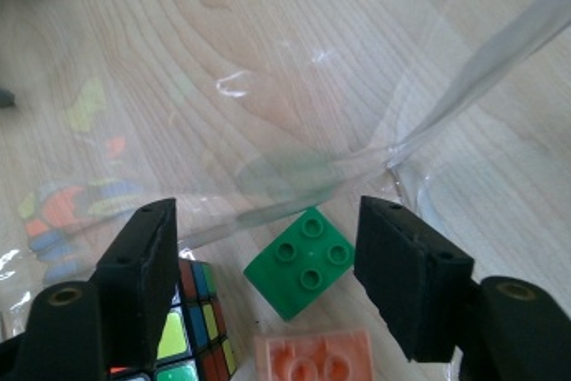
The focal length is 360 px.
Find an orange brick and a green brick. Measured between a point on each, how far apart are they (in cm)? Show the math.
Orange brick: pixel (313, 368), depth ~ 15.1 cm
Green brick: pixel (302, 264), depth ~ 16.2 cm
Gap in the image plane ~ 4.2 cm
Depth gap = 16.2 - 15.1 = 1.1 cm
Straight-line distance = sqrt(gap in the image plane**2 + depth gap**2) = sqrt(4.2**2 + 1.1**2) = 4.3 cm
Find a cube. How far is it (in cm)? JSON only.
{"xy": [189, 340], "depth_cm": 12.6}
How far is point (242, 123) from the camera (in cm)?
20.3
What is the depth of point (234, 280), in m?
0.18
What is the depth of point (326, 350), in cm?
15.1
